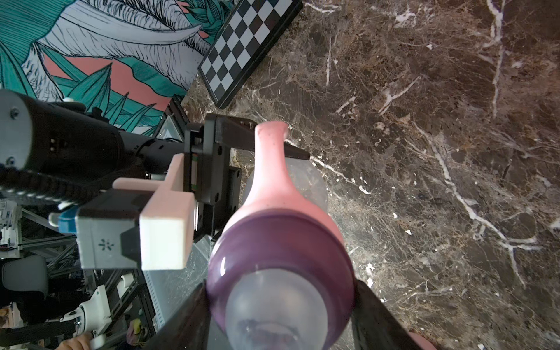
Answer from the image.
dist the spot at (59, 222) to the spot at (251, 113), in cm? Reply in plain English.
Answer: A straight line from the spot at (59, 222) to the spot at (251, 113) would be 41.3 centimeters long.
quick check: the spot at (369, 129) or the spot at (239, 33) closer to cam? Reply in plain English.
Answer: Looking at the spot at (369, 129) and the spot at (239, 33), the camera sits closer to the spot at (369, 129).
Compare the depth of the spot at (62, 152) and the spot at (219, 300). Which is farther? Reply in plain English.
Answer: Comparing the spot at (219, 300) and the spot at (62, 152), the more distant object is the spot at (62, 152).
